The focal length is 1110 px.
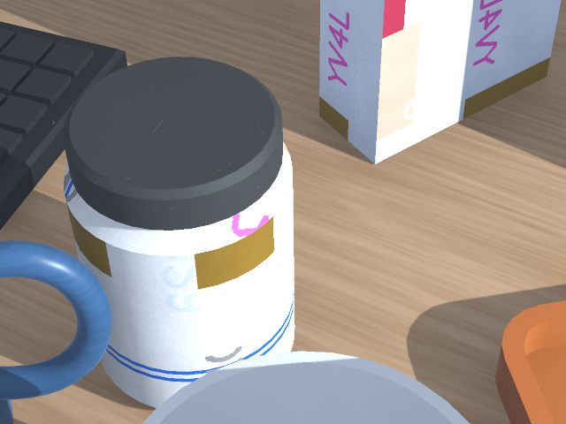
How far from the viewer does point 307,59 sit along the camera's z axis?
1.576 ft

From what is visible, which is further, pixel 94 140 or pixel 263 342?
pixel 263 342

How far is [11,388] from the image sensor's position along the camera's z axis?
0.329m

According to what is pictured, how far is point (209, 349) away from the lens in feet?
1.059

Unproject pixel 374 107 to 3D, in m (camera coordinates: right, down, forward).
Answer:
(0.034, -0.039, 0.413)

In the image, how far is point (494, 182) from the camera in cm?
42.4

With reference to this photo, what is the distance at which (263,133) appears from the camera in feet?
0.975

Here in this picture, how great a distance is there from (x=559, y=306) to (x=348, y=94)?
0.395 feet

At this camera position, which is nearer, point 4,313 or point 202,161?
point 202,161

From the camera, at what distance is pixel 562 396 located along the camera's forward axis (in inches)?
13.75

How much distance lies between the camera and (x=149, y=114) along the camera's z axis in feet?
0.997

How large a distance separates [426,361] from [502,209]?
7.8 cm

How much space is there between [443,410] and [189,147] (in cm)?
10.2

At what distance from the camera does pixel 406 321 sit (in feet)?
1.232

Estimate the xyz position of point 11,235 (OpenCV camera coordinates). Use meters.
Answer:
(-0.100, 0.009, 0.408)

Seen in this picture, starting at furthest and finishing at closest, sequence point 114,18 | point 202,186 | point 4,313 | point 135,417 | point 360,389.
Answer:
point 114,18, point 4,313, point 135,417, point 202,186, point 360,389

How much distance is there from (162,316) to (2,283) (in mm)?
103
